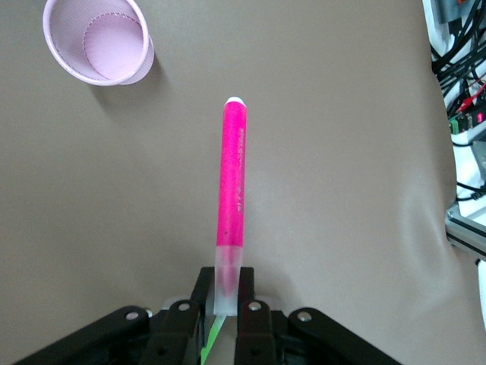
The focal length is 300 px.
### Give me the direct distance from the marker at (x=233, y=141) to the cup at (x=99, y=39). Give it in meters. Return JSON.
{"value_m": 0.287}

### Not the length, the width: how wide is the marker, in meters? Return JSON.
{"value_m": 0.013}

